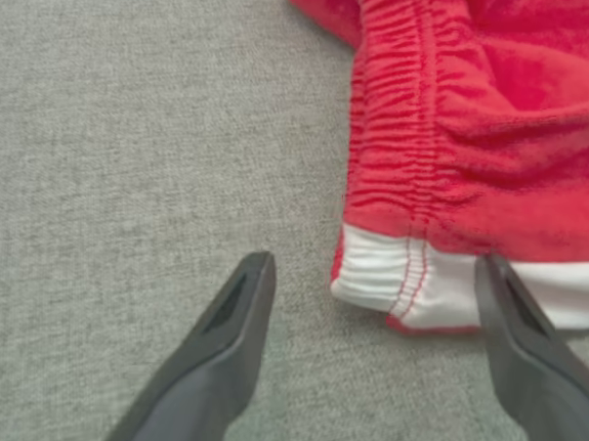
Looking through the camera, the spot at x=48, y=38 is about 189 millimeters away.
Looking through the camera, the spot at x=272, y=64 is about 181 millimeters away.
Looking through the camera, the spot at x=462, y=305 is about 108 millimeters away.
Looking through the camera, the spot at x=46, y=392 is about 111 millimeters away.
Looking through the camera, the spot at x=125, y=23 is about 197 millimeters away.
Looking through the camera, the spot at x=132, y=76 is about 175 millimeters away.
